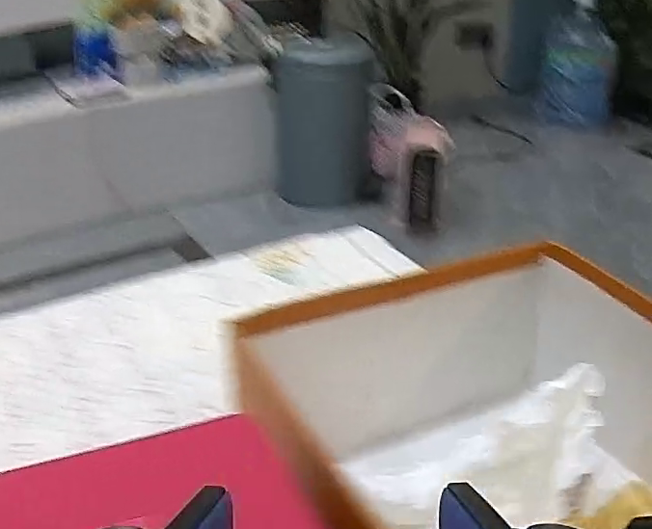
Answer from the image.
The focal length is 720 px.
Operator: Point to a grey bin, then give the depth in m. If it isn't there, say "skip".
Robot: x=320, y=120, 1.67 metres
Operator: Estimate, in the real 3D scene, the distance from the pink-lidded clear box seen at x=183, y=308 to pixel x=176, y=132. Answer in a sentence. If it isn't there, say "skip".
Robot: skip
